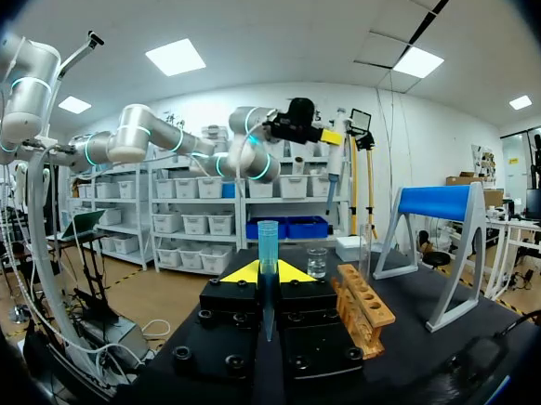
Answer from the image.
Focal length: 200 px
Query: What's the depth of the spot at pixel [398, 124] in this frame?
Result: I'd say 2.386 m.
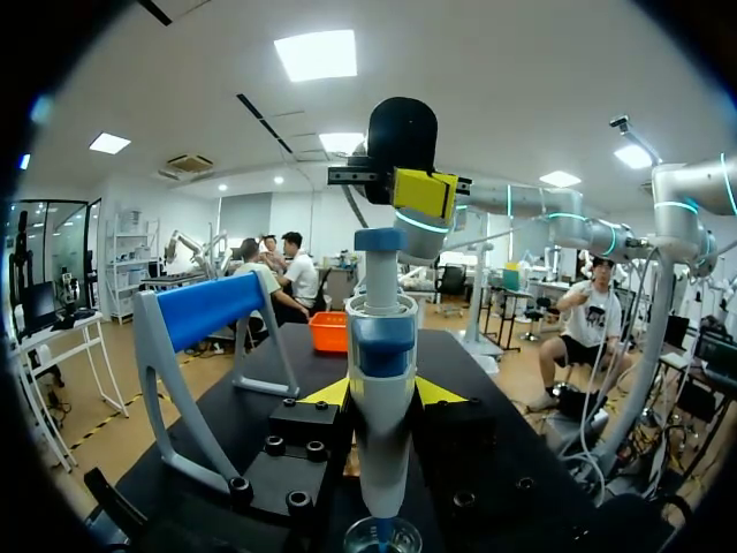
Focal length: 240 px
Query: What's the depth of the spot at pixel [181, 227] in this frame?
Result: I'd say 3.999 m.
